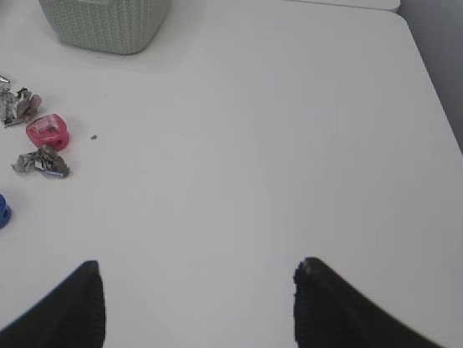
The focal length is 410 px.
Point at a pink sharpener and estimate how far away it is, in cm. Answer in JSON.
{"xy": [47, 130], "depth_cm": 42.7}
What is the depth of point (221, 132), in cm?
46.7
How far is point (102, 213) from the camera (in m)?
0.39
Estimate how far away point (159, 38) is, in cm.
56.8
